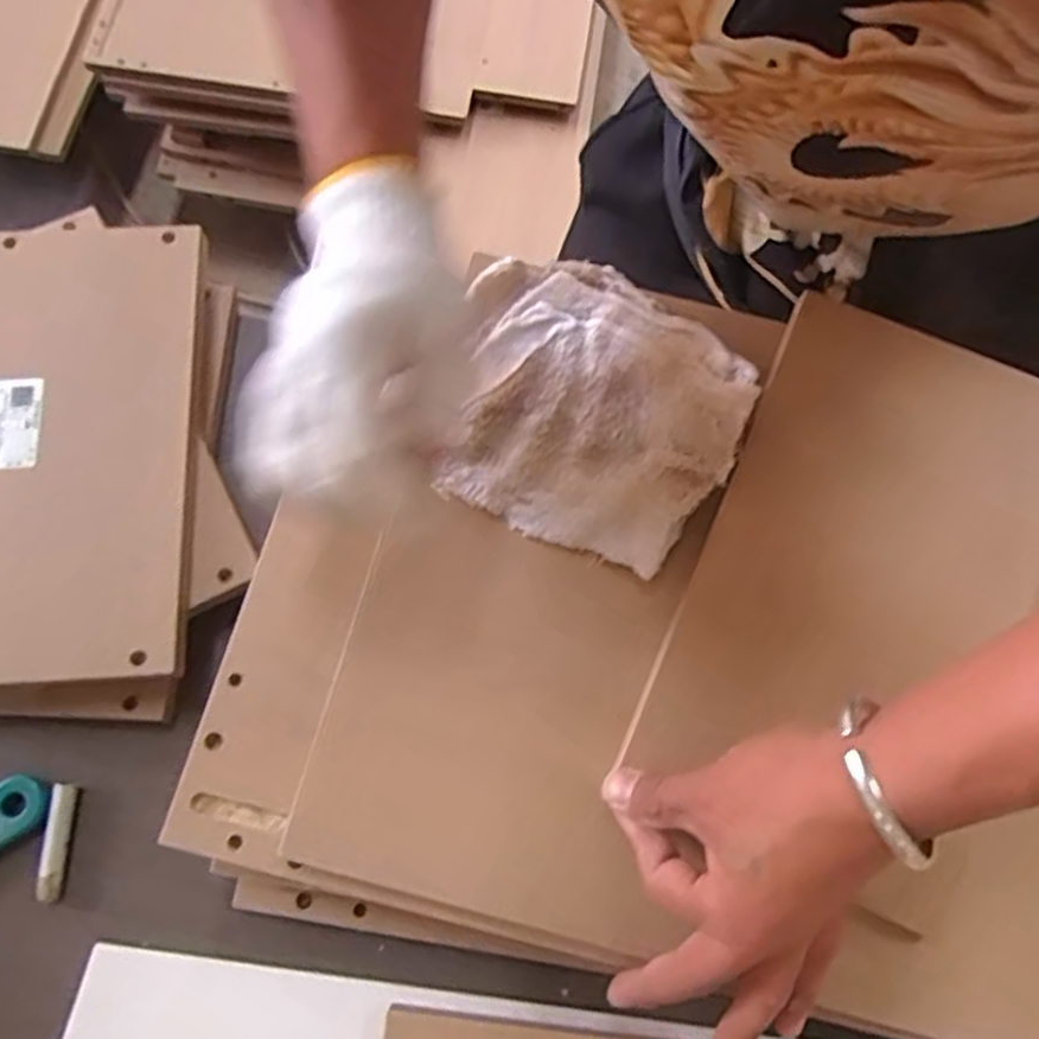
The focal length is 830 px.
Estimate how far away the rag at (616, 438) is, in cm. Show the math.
Opposite edges: (466, 294), (757, 402)
Physical size ≈ 16.2 cm
Apparent size = √((757 − 466)² + (402 − 294)²) = 310 px
Distance = focal length × physical size ÷ apparent size = 830 × 16.2 ÷ 310 = 43.4 cm
